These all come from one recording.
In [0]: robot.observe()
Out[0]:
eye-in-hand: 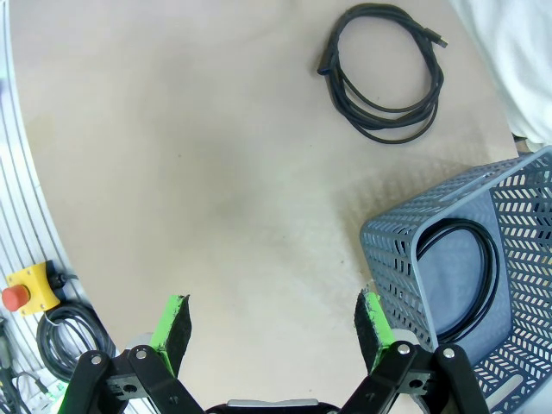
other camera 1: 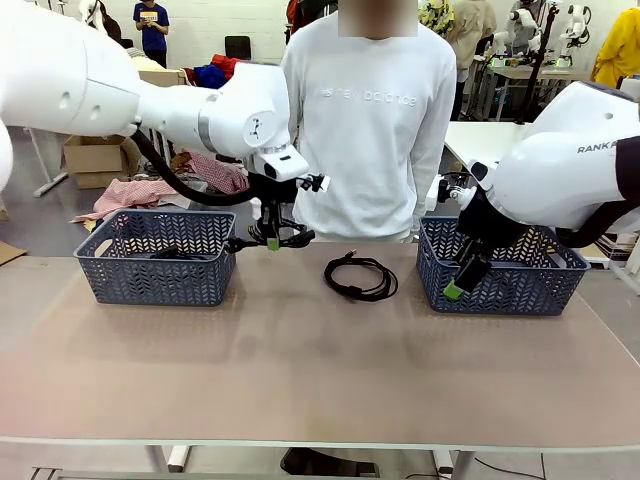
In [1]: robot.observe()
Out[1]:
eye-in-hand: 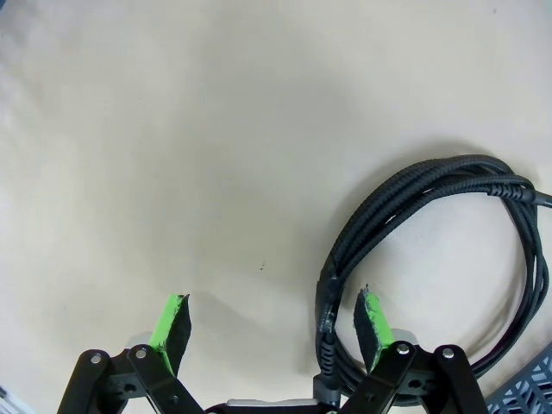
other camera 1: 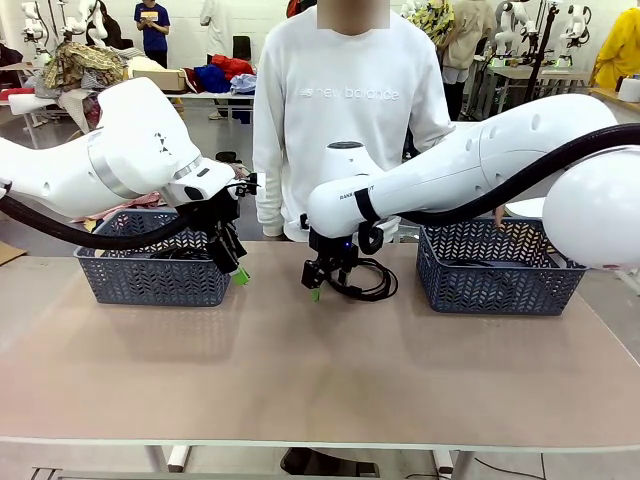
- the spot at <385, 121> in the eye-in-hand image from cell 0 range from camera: 12.4 inches
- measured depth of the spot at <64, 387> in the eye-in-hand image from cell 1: 8.1 inches
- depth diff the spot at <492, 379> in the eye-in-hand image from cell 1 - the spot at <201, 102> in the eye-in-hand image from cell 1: 2.5 inches
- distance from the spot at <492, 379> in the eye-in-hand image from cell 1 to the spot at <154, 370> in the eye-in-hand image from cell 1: 10.1 inches
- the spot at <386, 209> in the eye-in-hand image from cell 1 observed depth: 5.0 inches
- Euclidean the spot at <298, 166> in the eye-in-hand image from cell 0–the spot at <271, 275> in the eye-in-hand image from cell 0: 4.6 inches
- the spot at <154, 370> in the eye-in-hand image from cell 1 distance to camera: 3.8 inches
